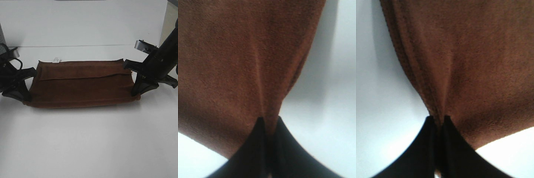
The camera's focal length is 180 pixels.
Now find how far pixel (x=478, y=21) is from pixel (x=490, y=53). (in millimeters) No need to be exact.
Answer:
28 mm
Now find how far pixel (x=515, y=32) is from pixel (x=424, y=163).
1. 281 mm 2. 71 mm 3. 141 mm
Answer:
3
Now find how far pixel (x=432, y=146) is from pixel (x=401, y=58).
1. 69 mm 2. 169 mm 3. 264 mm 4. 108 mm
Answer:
1
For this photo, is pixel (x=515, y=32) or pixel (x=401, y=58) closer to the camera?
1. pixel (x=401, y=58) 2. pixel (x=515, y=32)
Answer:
1
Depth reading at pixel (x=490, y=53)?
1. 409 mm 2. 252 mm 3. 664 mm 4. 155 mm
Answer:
4
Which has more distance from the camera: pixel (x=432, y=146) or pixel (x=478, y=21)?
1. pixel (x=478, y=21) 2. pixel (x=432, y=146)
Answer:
1
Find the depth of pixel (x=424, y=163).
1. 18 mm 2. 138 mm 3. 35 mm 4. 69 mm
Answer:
4
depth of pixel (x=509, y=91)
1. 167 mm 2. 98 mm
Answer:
1
